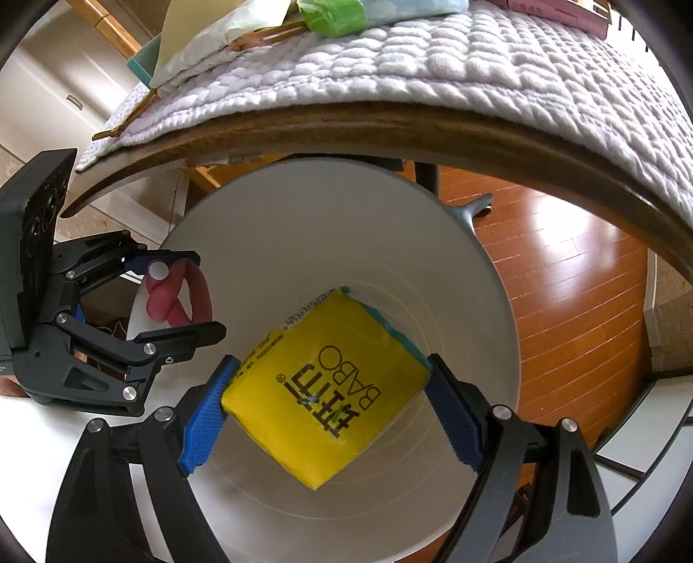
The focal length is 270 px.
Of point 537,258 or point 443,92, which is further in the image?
point 537,258

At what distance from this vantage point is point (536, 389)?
0.656 m

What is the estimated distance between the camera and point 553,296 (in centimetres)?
69.7

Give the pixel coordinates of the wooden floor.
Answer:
(576, 303)

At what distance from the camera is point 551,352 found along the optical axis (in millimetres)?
660

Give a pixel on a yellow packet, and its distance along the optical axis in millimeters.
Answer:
(325,390), 87 millimeters

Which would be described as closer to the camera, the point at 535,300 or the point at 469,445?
the point at 469,445

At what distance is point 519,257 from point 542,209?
0.839 ft

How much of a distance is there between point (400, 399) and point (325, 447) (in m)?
0.031

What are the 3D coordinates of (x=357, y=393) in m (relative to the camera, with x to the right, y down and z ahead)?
(0.008, 0.034, 0.087)

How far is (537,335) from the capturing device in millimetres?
693

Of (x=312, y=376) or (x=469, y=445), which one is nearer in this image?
(x=469, y=445)

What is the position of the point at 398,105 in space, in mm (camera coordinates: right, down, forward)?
(22, -65, 75)

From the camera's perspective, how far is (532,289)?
28.82 inches

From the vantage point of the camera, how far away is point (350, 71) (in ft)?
0.256

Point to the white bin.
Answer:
[498, 303]

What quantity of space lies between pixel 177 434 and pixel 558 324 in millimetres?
1010

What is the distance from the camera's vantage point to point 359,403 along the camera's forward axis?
0.086m

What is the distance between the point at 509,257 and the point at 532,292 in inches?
5.91

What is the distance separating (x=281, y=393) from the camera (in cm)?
8.6
